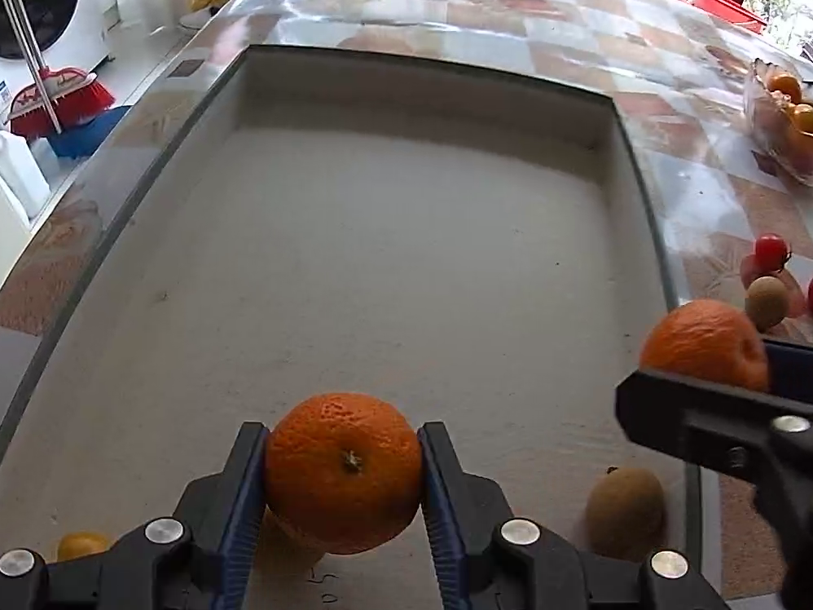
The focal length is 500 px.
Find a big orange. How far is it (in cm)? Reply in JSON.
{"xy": [340, 455], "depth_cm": 9.9}
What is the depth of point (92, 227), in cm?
22.7
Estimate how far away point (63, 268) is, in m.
0.212
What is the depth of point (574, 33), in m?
0.350
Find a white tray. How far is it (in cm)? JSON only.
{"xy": [431, 238], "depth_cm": 21.3}
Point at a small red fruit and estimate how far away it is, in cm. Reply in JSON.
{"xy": [771, 249], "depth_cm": 19.4}
